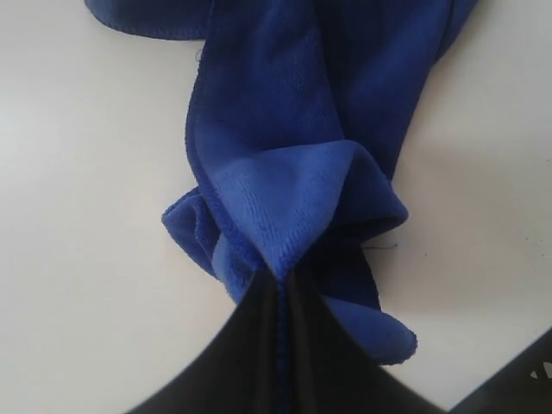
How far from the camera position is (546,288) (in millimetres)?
267

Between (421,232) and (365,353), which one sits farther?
(421,232)

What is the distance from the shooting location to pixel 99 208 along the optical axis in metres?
0.31

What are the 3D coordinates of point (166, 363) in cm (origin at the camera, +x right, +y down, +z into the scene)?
(-7.7, 12.6, 30.7)

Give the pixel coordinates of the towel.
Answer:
(285, 113)

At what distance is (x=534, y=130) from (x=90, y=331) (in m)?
0.33

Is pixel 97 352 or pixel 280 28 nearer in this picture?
pixel 280 28

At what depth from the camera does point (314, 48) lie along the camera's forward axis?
262 millimetres

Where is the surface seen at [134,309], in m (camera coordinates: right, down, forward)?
(-0.101, 0.087, 0.308)

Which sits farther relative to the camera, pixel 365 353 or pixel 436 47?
pixel 436 47

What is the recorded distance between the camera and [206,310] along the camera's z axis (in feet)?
0.99

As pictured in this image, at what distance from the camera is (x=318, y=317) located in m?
0.09

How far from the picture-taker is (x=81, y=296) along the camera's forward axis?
0.31 m

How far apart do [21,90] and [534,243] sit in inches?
14.26

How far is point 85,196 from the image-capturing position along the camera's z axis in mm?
307

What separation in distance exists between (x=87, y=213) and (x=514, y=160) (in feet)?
0.95

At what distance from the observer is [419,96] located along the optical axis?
26.7 cm

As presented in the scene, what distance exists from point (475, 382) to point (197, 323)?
0.19 m
